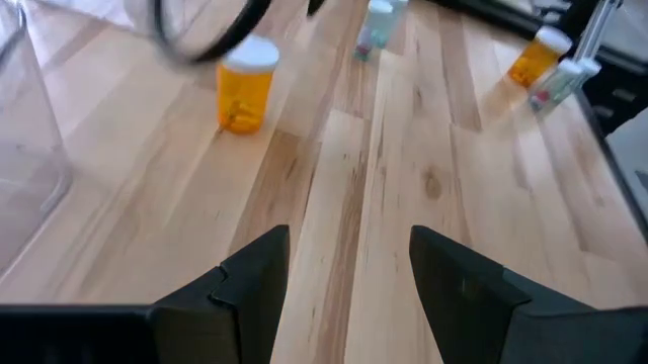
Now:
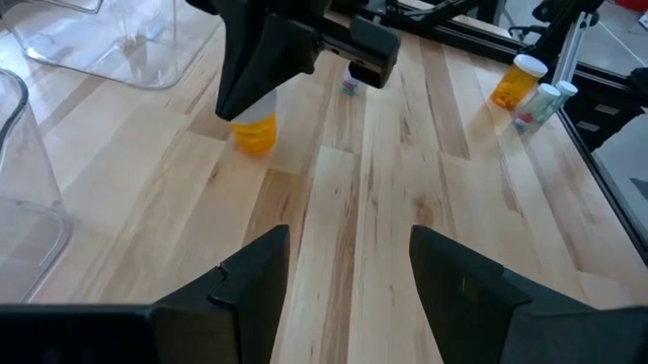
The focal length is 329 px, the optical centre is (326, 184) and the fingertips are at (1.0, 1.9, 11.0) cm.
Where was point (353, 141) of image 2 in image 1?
[364, 106]
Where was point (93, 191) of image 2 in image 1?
[95, 139]
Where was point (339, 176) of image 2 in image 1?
[348, 141]
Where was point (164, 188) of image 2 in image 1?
[169, 141]
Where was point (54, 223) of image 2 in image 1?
[54, 169]
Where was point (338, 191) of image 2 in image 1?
[347, 156]
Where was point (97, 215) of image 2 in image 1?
[99, 164]
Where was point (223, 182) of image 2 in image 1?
[229, 139]
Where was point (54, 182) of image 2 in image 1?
[55, 126]
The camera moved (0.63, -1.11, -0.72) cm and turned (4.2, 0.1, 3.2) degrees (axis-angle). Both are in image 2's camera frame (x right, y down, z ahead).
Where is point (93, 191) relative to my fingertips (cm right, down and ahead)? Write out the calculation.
In image 1: (95, 139)
Lens distortion: small
Corrected for the turn = (95, 139) rotated by (-4.2, -0.1, -3.2) degrees = (94, 176)
Shift in y = 176 − 191 = -15 px
Pixels from centre = 176 − 184 = -8 px
Depth = (focal length × move down − pixels from centre × move ahead) / shift = (329 × (-1.11) − (-8) × (-0.72)) / (-15) = (-365.19 − 5.76) / (-15) = -370.95 / (-15) = 24.7 cm
Right of the camera ≈ -17.7 cm
Down from the camera ≈ 0.5 cm
From the fingertips = (right, down, depth) − fingertips = (-17.7, 0.5, 24.7) − (1.0, 1.9, 11.0) = (-18.7, -1.4, 13.7) cm
Between the fingers? no
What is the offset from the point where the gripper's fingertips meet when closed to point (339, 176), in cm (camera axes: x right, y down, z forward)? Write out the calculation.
In image 1: (348, 141)
Lens distortion: small
Corrected for the turn = (348, 141) rotated by (-4.2, -0.1, -3.2) degrees = (346, 164)
Shift in y = 164 − 176 = -12 px
Pixels from centre = 164 − 184 = -20 px
Depth = (focal length × move down − pixels from centre × move ahead) / shift = (329 × (-1.11) − (-20) × (-0.72)) / (-12) = (-365.19 − 14.4) / (-12) = -379.59 / (-12) = 31.6 cm
Right of the camera = (x − centre x) × depth / focal length = (339 − 326) × 31.6 / 329 = 1.2 cm
Down from the camera = (y − centre y) × depth / focal length = (176 − 184) × 31.6 / 329 = -0.8 cm
From the fingertips = (right, down, depth) − fingertips = (1.2, -0.8, 31.6) − (1.0, 1.9, 11.0) = (0.2, -2.7, 20.6) cm
Between the fingers? no
